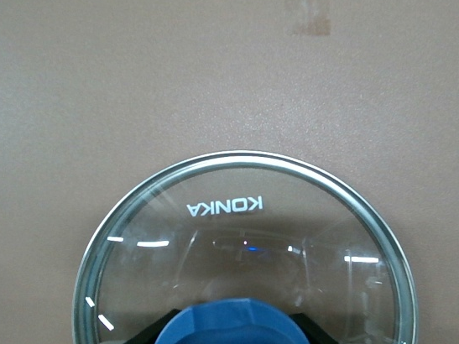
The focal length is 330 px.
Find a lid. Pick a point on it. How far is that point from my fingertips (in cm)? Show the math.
Where the fingertips would meet: pixel (239, 317), depth ≈ 16.4 cm
Lid: pixel (234, 224), depth ≈ 16.6 cm
Forward = object depth − fingertip depth = 16.6 − 16.4 = 0.2 cm
Right of the fingertips ≈ -0.3 cm
Down from the fingertips ≈ -4.7 cm
Total distance = √(forward² + right² + down²) = √(0.2² + (-0.3)² + (-4.7)²) = 4.7 cm
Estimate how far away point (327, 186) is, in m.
0.16
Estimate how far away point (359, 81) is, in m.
0.16
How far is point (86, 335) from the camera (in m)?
0.17
